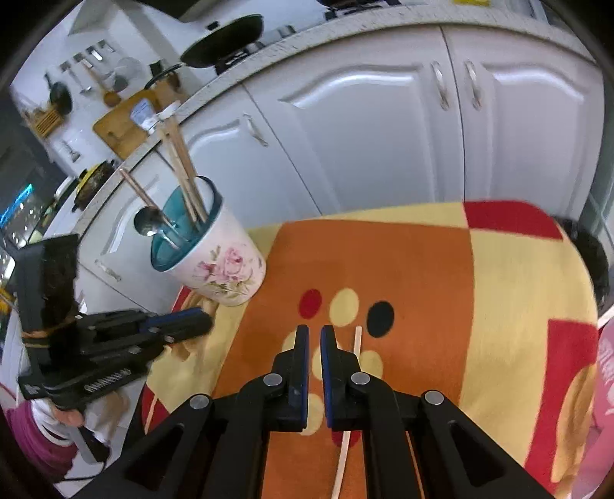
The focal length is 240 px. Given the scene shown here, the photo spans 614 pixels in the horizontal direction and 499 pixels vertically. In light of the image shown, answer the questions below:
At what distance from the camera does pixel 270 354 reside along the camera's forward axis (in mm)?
244

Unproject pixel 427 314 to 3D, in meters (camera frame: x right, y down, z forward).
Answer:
(0.107, 0.038, 0.194)

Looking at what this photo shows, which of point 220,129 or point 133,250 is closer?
point 220,129

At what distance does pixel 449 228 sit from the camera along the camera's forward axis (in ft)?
0.74

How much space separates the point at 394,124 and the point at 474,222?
1.081 ft

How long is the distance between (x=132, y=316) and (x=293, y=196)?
625 millimetres

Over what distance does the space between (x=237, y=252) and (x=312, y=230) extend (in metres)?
0.11

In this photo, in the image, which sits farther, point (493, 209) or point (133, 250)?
point (133, 250)

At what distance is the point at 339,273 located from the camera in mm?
263

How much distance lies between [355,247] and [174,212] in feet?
0.80

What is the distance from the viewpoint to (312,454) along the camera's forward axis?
0.542 feet

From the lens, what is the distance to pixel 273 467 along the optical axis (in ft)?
0.55

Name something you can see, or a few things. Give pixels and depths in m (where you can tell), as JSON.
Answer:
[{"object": "wok", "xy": [222, 38]}, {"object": "cup", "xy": [218, 264], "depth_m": 0.242}]

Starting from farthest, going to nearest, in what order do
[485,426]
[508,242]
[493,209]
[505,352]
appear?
[493,209] > [508,242] > [505,352] > [485,426]

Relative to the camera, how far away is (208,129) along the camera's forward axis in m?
0.53

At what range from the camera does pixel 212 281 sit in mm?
250

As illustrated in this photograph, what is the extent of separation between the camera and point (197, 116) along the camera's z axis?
0.49 m

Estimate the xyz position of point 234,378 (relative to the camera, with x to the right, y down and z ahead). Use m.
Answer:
(-0.087, 0.122, 0.244)
